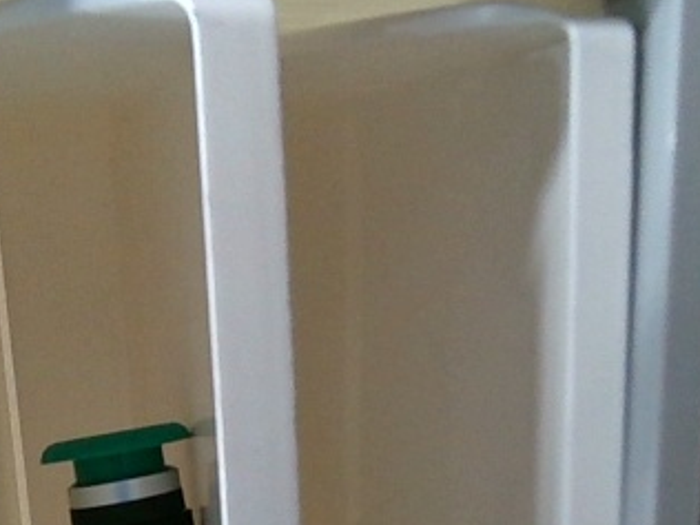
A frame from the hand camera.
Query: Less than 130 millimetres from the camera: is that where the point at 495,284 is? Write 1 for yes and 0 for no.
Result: 0
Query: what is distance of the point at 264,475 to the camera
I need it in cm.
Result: 13.6 centimetres
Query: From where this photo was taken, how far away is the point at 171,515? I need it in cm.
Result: 19.6 centimetres
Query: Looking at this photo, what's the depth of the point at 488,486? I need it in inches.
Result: 8.2 inches
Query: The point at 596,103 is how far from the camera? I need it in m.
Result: 0.154 metres
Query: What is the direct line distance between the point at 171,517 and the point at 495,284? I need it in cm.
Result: 9.3 centimetres
